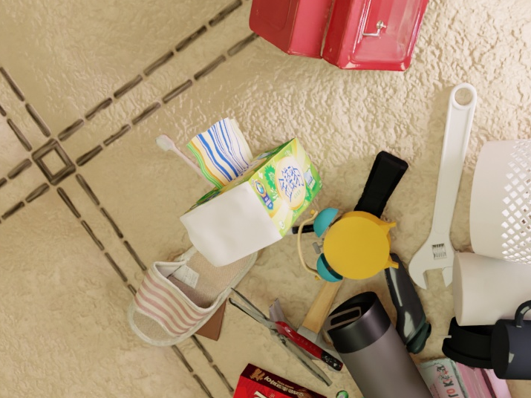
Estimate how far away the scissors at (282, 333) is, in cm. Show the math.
Opposite edges: (232, 291), (340, 371)
Real span across the view ≈ 18.7 cm
Span in the image = √((340 − 232)² + (371 − 291)²) = 134 px
Focal length ≈ 680 px
Depth = focal length × real span / span in the image = 680 × 18.7 / 134 = 94.9 cm
